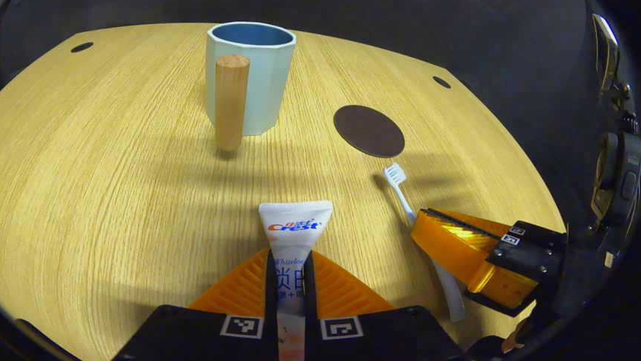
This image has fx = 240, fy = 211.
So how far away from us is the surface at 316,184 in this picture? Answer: About 0.210m
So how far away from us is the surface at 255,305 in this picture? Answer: About 0.084m
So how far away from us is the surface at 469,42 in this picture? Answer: About 0.447m
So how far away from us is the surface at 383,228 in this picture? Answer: About 0.205m
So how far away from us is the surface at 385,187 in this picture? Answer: About 0.233m
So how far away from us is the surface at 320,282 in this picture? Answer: About 0.109m
